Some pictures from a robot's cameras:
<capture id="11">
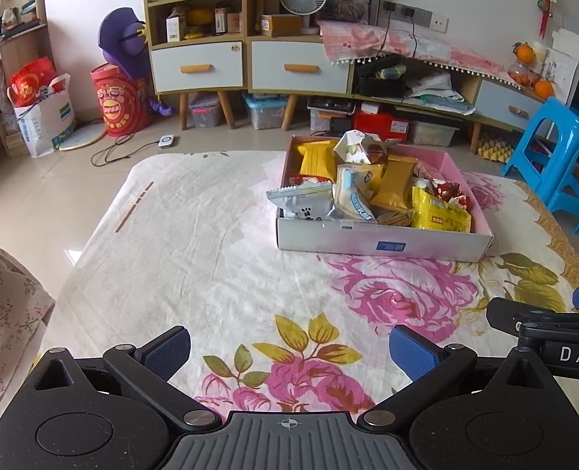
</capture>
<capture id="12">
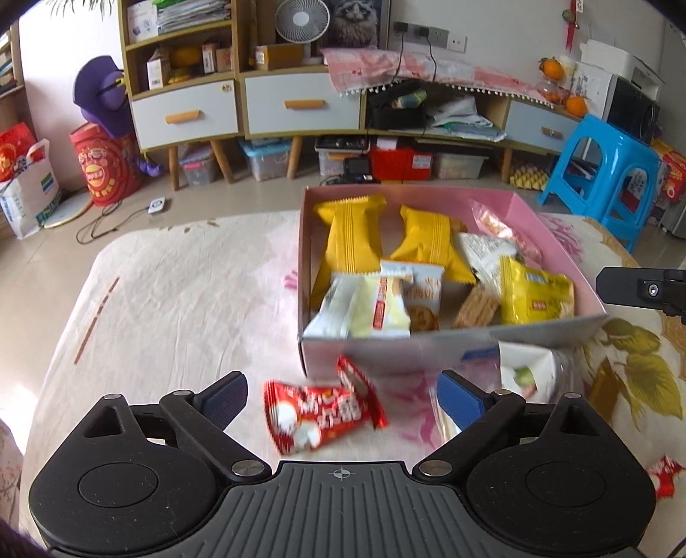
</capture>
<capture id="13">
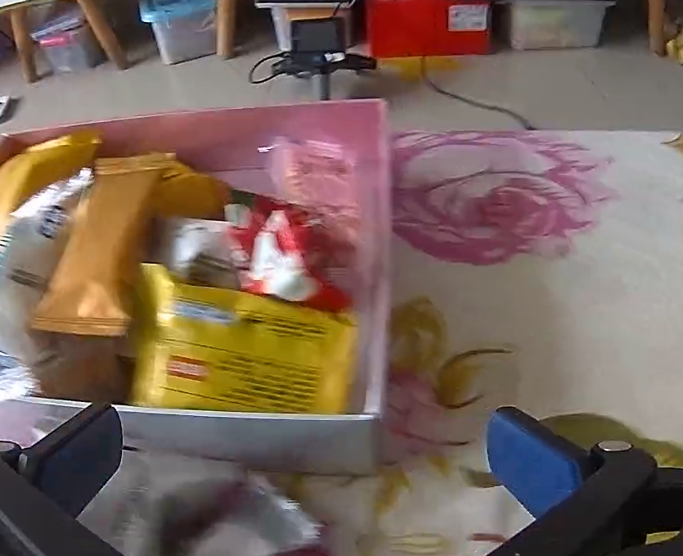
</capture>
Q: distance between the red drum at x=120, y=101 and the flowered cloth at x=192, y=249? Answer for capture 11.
approx. 1213mm

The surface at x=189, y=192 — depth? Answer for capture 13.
approx. 305mm

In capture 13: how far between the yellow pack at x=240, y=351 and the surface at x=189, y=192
approx. 115mm

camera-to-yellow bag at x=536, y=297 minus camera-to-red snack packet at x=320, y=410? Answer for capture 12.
approx. 33mm

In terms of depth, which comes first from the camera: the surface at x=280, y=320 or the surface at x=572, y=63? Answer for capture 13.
the surface at x=280, y=320

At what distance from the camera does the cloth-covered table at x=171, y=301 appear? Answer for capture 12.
approx. 267mm

